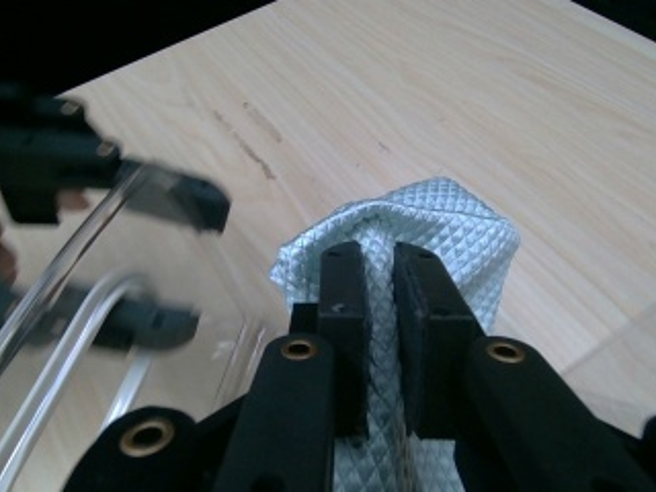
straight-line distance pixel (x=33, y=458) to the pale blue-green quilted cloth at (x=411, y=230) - 233 mm
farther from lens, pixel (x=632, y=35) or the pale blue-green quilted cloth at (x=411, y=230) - pixel (x=632, y=35)
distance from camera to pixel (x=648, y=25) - 1375 mm
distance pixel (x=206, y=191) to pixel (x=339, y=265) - 89 mm
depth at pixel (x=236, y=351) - 250 mm
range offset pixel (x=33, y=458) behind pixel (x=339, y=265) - 136 mm
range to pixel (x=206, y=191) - 162 mm
